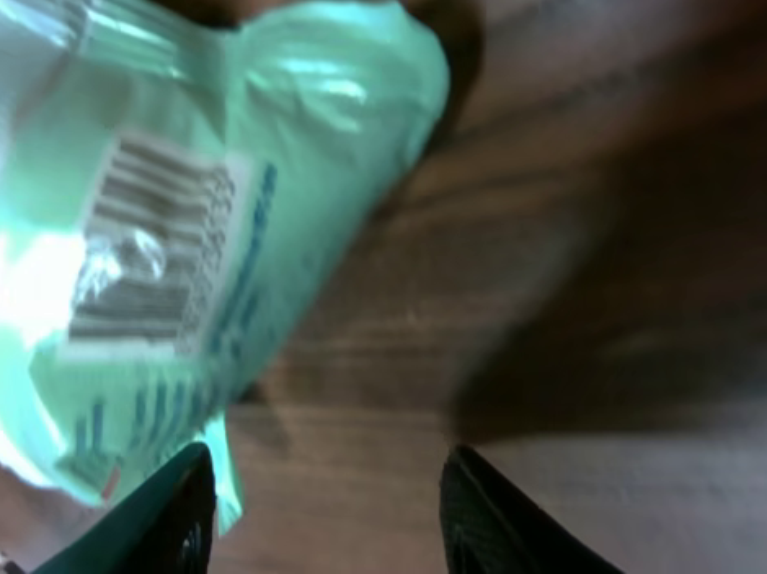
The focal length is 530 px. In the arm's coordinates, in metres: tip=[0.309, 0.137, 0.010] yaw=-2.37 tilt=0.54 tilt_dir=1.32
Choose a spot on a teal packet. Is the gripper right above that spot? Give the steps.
Teal packet: pixel (118, 167)
Where the gripper would land: (364, 399)
Error right in the image ≈ -0.026 m
Error up in the image ≈ 0.057 m
Image right, in the arm's axes = (cos(yaw), sin(yaw)) = (cos(-2.37), sin(-2.37)) = (-0.717, -0.697)
Image up, in the arm's axes = (-sin(yaw), cos(yaw)) = (0.697, -0.717)
Move = error right × image right + error up × image up = -0.026 × (-0.717, -0.697) + 0.057 × (0.697, -0.717) = (0.058, -0.023) m
Goal = tip + move = (0.309, 0.137) + (0.058, -0.023) = (0.367, 0.114) m
Length of the move = √(0.058² + (-0.023)²) = 0.062 m
Lined up (within 0.02 m)? 0.062 ≥ 0.02, so no
